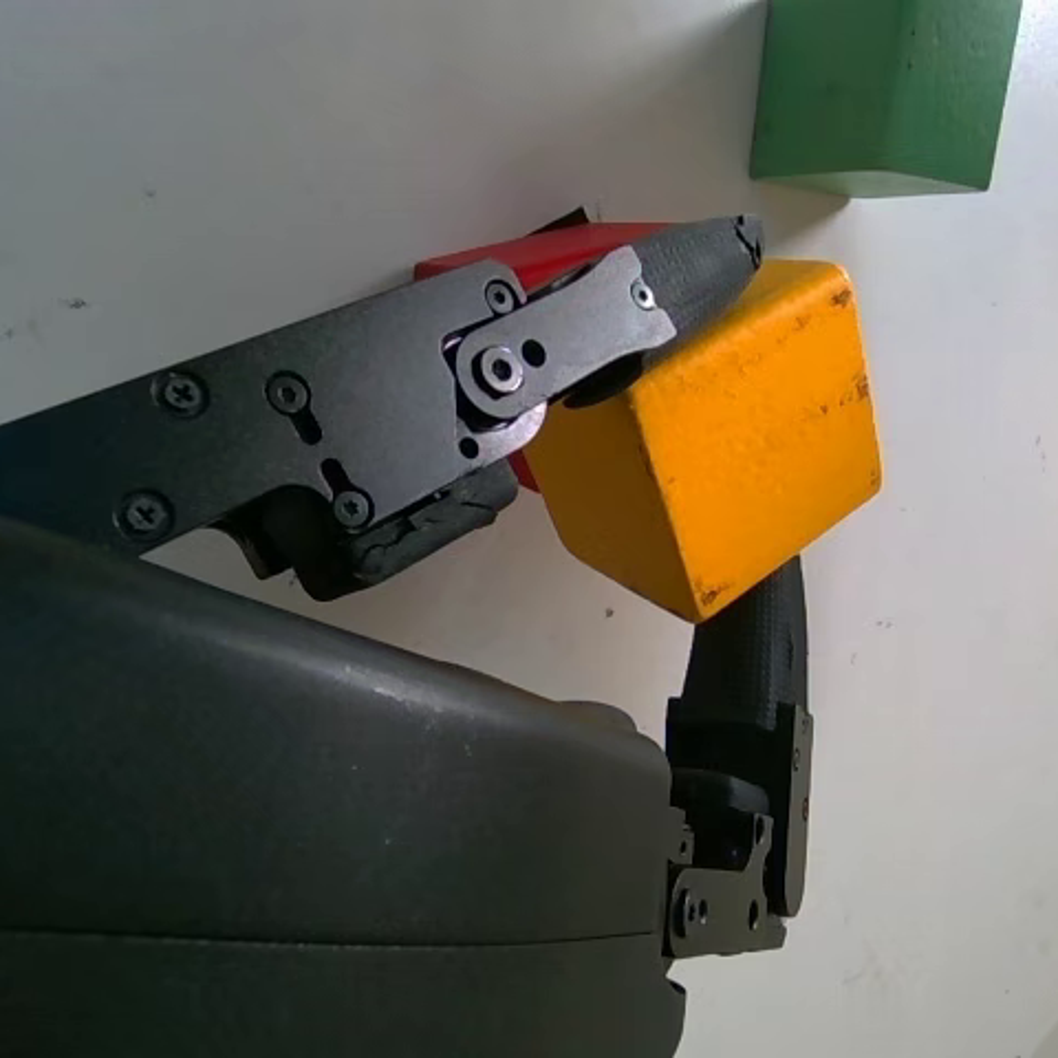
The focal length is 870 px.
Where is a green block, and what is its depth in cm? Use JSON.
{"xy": [880, 104], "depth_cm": 21.5}
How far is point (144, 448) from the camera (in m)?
0.072
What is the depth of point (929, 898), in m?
0.433
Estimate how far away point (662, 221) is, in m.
0.241
